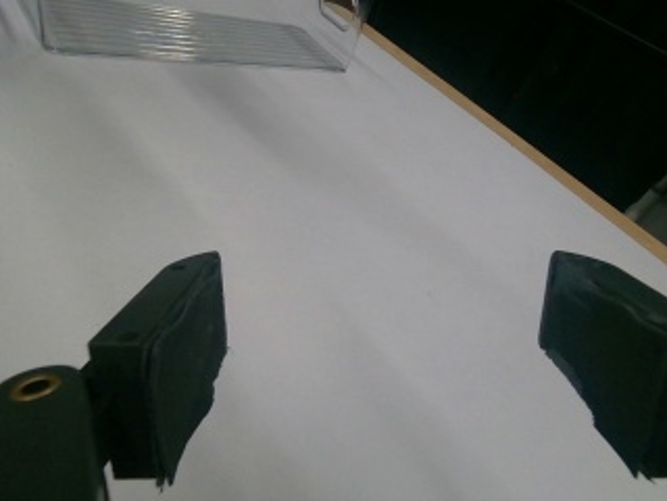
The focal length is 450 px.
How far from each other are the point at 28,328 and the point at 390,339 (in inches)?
5.59

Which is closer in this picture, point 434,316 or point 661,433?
point 661,433

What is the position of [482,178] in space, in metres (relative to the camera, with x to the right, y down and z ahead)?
(0.121, -0.059, 0.366)

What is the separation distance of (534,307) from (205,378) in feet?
0.748

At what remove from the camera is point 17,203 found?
19.5cm

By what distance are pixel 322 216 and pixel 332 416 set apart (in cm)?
12.0

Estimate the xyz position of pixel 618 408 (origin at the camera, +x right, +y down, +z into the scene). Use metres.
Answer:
(0.048, 0.026, 0.074)

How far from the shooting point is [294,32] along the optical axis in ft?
1.438

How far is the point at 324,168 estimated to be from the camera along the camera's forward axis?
0.296m

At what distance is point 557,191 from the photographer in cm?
39.8

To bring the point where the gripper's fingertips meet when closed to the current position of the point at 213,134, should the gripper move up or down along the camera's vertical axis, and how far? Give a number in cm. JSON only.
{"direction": "up", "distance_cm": 7.8}

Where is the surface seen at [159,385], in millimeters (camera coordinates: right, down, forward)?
(-25, 19, 66)

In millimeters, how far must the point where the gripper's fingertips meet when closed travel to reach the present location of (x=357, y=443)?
84

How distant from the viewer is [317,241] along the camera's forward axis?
0.241 metres

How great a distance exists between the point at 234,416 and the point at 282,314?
0.051 meters

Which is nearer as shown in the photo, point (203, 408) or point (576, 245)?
point (203, 408)

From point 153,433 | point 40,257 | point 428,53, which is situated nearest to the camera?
point 153,433

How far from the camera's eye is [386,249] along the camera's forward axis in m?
0.256

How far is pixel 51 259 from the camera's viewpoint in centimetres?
18.0

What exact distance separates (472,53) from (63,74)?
4.721ft

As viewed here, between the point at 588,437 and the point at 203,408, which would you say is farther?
the point at 588,437

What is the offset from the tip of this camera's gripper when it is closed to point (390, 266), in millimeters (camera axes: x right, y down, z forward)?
(20, 2, 134)

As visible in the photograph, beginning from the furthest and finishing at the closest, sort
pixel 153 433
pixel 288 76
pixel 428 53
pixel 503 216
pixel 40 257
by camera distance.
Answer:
pixel 428 53, pixel 288 76, pixel 503 216, pixel 40 257, pixel 153 433

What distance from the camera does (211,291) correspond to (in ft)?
0.282

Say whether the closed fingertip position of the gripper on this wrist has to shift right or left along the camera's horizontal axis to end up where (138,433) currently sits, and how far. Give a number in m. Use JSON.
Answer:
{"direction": "left", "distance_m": 0.039}

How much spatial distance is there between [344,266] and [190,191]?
0.293 ft

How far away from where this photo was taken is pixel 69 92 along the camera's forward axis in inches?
10.33
